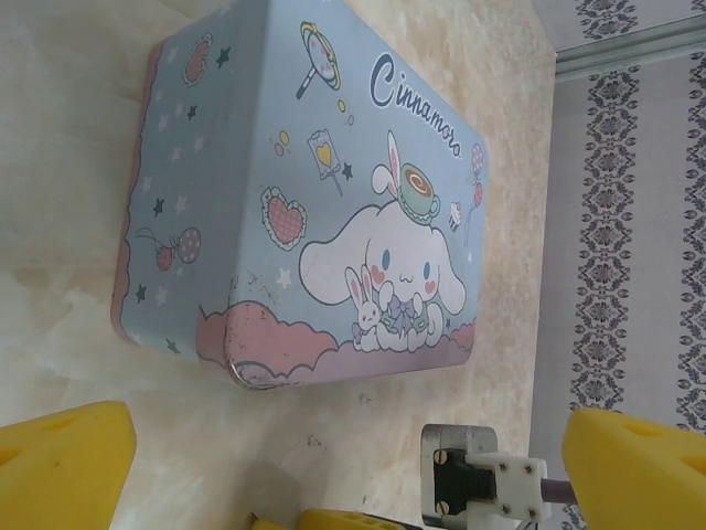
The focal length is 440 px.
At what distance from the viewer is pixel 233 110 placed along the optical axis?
127mm

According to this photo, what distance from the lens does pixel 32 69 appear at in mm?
140

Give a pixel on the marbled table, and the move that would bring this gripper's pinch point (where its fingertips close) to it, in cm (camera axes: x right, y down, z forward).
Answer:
[66, 287], offset (-9.8, -2.8, 5.7)

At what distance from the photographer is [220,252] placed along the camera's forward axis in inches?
4.79

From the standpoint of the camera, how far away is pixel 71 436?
75 mm

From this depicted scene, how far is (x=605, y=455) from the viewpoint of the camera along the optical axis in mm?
81

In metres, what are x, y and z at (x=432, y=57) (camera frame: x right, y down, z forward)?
(0.072, -0.174, 0.356)

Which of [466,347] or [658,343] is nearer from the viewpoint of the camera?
[466,347]

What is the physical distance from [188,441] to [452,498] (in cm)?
11.5

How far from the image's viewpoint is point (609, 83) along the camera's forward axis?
2.293 ft

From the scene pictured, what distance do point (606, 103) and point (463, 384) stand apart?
1.837 feet

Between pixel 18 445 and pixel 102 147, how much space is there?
119 millimetres

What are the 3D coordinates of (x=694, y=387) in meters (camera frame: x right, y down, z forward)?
(0.473, 0.160, 0.582)

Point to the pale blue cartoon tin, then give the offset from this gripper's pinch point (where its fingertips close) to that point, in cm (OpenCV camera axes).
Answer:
(309,188), offset (-1.2, -5.9, 4.3)

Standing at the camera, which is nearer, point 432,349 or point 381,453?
point 432,349

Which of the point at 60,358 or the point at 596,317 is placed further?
the point at 596,317

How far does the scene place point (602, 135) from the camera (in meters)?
0.696

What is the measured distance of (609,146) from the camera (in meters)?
0.687

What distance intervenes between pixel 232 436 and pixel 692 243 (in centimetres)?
68.5
